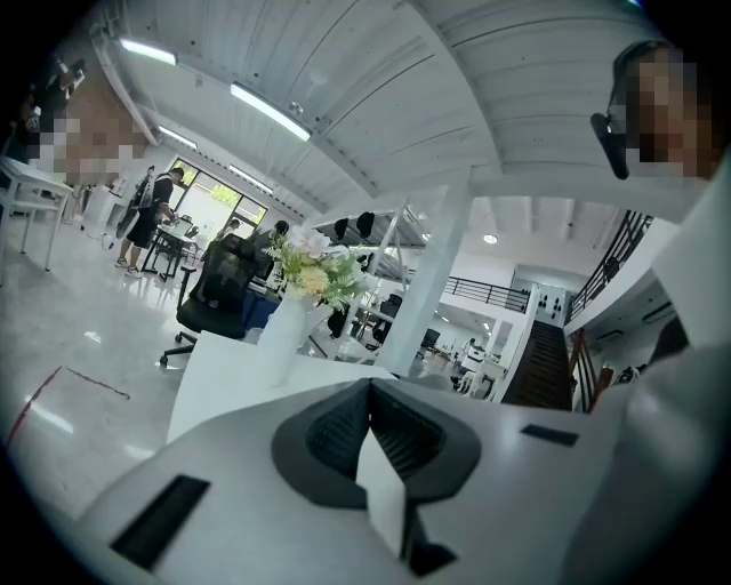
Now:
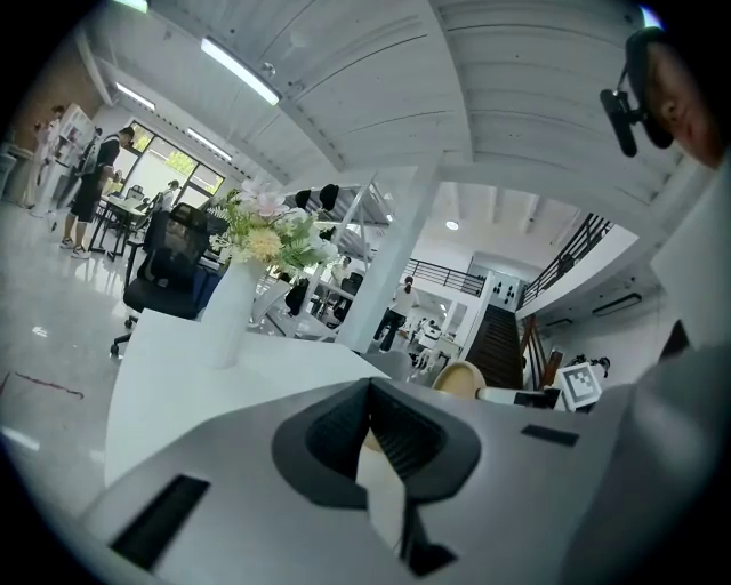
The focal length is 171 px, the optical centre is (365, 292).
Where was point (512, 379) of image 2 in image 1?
[560, 402]
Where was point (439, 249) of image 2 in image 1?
[479, 265]
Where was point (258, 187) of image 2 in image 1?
[307, 232]
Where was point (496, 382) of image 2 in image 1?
[543, 405]
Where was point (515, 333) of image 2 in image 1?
[564, 350]
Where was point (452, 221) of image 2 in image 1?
[490, 234]
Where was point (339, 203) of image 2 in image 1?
[376, 229]
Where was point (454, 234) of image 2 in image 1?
[493, 248]
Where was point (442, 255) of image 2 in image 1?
[483, 271]
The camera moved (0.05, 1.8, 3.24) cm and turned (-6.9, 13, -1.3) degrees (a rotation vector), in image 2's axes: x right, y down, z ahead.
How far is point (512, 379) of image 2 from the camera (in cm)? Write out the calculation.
Same point in image 1: (560, 402)
Lens distortion: too large to triangulate
Depth ≈ 274.7 cm
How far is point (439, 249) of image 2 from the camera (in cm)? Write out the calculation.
Same point in image 1: (479, 265)
Lens distortion: too large to triangulate
Depth ≈ 677.5 cm
